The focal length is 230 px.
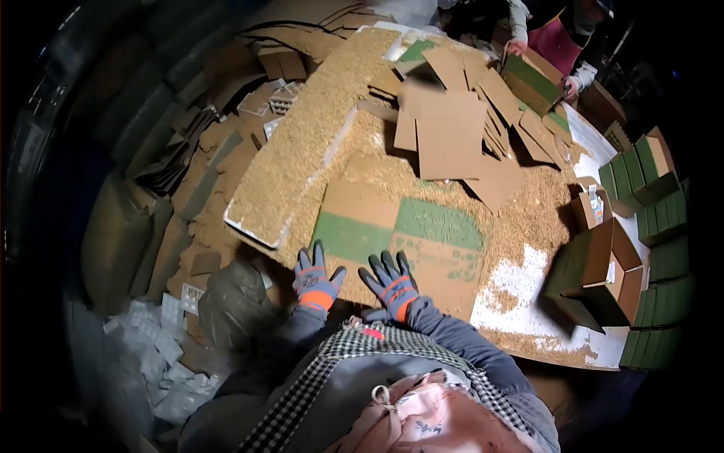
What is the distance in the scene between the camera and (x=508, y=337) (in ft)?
1.559

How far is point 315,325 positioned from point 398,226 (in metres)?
0.295

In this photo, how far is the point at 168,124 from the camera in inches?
47.65

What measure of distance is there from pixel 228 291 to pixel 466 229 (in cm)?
116.8

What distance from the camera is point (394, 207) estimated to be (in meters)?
0.553

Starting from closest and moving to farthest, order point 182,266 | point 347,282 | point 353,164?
point 347,282 → point 353,164 → point 182,266

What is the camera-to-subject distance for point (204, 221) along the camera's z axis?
4.423ft

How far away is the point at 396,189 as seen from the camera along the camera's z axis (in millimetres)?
567

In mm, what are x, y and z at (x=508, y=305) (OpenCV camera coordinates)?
(443, 245, 509)

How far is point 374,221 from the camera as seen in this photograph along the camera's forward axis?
54.9cm

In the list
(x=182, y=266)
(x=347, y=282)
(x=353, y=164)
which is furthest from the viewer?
(x=182, y=266)

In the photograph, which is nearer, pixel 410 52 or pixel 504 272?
pixel 504 272

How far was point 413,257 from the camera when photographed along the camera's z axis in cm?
52.8

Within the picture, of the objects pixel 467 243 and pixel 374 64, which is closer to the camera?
pixel 467 243

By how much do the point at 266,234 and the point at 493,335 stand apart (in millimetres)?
653

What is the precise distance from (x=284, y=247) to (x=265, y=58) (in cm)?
155.7

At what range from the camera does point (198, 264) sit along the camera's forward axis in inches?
50.10

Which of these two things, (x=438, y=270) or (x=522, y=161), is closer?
(x=438, y=270)

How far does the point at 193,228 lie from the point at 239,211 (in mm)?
1109

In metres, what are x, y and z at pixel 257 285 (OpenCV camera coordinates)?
(-0.514, 0.366, 1.154)

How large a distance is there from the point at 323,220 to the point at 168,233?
1.327 meters

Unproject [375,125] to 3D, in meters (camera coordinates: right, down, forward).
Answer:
(0.074, -0.284, 0.664)

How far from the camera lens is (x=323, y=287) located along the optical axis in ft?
1.490
